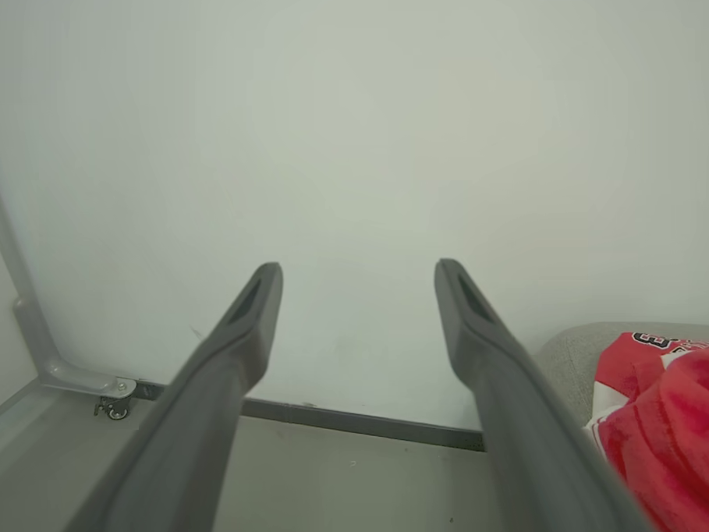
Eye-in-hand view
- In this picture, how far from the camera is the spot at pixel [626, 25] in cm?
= 37.0
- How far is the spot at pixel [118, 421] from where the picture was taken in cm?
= 71.4
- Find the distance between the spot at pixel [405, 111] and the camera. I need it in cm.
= 44.6
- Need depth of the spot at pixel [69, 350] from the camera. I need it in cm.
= 74.3
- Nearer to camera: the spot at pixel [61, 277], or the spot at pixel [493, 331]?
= spot at pixel [493, 331]
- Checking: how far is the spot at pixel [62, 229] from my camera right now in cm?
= 61.6
